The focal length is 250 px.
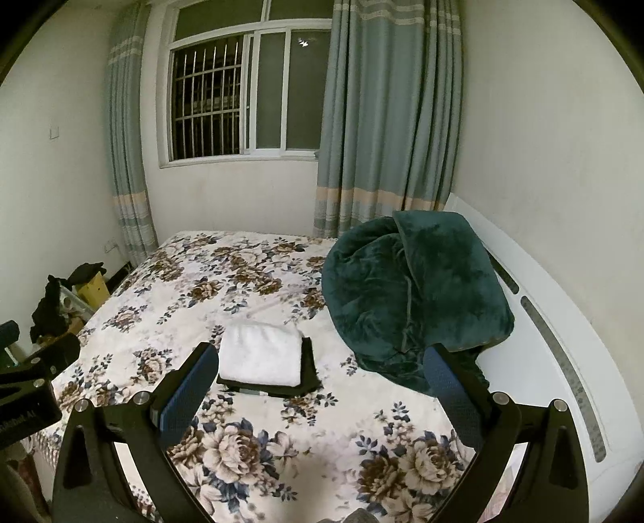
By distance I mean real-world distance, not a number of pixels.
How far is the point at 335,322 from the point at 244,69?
6.158ft

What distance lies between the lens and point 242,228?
1894mm

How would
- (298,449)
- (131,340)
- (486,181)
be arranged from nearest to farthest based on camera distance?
(298,449) → (131,340) → (486,181)

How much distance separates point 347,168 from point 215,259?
1.002 metres

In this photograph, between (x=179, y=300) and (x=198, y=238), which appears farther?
(x=198, y=238)

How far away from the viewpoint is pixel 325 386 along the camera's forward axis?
2.621 feet

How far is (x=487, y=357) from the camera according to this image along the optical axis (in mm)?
835

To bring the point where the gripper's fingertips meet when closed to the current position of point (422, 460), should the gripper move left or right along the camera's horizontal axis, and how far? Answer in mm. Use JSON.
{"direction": "right", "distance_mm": 318}

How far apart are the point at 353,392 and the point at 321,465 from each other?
0.944 feet

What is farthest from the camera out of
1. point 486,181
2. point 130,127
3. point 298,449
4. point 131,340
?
point 130,127

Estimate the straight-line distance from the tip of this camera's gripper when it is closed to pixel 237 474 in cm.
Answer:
68.1

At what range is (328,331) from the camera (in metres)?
1.004

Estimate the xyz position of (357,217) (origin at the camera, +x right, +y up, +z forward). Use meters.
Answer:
(0.275, 0.416, 1.718)

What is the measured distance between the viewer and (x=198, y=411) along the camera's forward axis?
655mm

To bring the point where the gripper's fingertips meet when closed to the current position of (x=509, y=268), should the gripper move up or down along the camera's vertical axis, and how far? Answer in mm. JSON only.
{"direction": "up", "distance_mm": 71}

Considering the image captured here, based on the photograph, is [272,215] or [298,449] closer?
[298,449]

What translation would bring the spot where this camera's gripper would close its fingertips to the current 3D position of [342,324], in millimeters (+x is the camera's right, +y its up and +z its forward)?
(94, -152, 827)

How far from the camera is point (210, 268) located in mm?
1316

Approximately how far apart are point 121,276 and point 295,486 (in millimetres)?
2510

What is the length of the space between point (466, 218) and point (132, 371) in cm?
179.0

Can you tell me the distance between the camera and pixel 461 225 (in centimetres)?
99.1

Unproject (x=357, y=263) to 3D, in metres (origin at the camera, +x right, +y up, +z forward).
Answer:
(0.163, 0.054, 1.035)

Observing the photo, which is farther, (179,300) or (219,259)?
(219,259)

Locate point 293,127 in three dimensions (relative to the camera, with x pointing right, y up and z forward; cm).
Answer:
(-17.7, 106.8, 155.4)

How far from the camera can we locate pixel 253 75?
4.383 feet

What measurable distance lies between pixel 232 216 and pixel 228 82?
115.3 cm

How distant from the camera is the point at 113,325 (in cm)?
88.2
